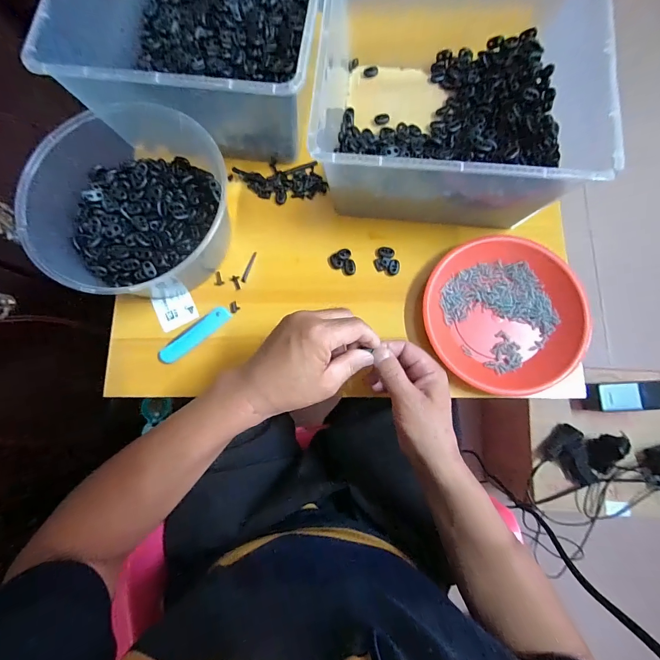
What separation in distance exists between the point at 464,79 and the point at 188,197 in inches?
16.65

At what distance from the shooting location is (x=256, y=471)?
46.8 cm

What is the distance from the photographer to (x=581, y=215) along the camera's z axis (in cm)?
100.7

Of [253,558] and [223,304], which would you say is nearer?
[253,558]

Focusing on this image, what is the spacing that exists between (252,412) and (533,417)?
623 mm

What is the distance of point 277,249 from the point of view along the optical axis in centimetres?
46.4

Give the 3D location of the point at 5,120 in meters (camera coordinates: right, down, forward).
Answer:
(-0.425, -0.274, 0.444)

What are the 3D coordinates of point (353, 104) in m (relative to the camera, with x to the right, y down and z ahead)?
(0.035, -0.333, 0.502)

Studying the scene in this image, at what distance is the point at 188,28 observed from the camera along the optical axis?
471 mm

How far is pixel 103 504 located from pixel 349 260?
0.37m

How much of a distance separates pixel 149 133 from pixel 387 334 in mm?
435

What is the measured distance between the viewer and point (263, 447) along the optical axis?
0.48 m

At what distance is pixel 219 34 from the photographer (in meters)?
0.45

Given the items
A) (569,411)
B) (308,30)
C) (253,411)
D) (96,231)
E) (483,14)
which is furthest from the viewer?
(569,411)

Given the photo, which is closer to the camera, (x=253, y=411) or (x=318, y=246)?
(x=253, y=411)

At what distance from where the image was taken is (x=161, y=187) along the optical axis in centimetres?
44.2

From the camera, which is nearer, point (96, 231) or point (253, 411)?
point (253, 411)

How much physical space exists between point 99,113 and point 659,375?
1068 millimetres

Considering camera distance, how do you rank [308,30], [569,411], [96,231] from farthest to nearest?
[569,411], [96,231], [308,30]

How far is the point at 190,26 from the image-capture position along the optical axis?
0.47 metres

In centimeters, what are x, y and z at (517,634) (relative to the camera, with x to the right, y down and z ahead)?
(17.3, 28.1, 31.3)

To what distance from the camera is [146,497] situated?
299mm

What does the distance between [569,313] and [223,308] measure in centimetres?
43.6
